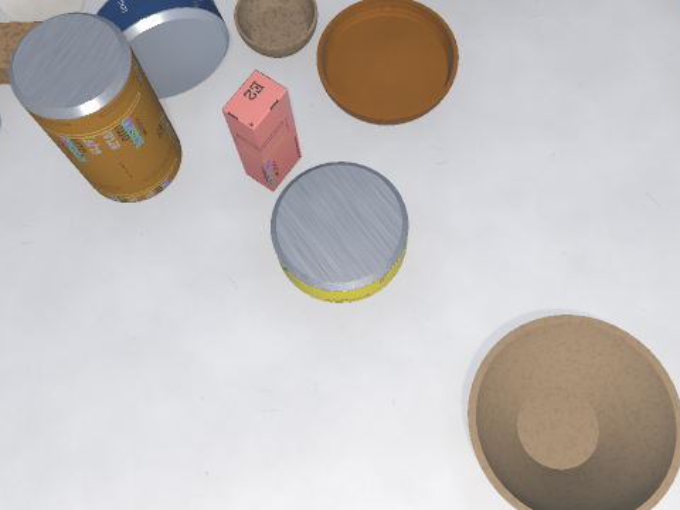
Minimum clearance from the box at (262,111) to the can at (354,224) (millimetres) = 15
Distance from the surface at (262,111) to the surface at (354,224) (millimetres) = 88
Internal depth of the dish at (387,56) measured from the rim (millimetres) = 14
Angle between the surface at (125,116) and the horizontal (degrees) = 90
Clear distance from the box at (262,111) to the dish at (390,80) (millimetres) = 41
